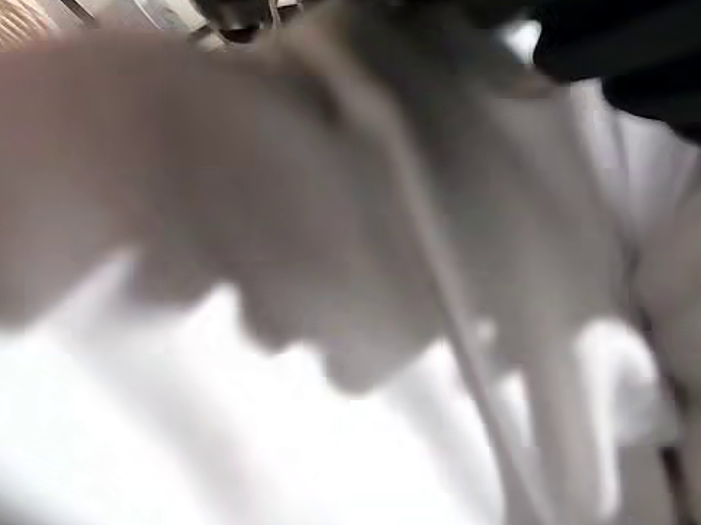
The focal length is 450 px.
Q: Which object has the greater depth, the point at [148, 427] or the point at [527, 96]?
A: The point at [527, 96]
Q: What distance separates the point at [544, 44] from the point at [527, 96], in cm? No need to be exact.
A: 3cm
Q: What distance is the point at [544, 44] from the camera at, in cm? No need to be exact.
A: 6cm
Q: What is the direct line distance between the point at [193, 170] and the point at [347, 469], in cm? No need to be exact.
A: 6cm
Q: Estimate how far from the lens the point at [193, 170] is. (Unit: cm) No need to be exact.
A: 8cm
Q: Give me the depth of the point at [347, 469]. (Unit: cm) No need to be exact.
A: 8cm
Q: Need depth of the point at [360, 387] from the camera. (Unit: cm) No need to be exact.
A: 8cm
Q: quick q: the point at [428, 54] under 6cm from the cam? Yes or no?
A: No
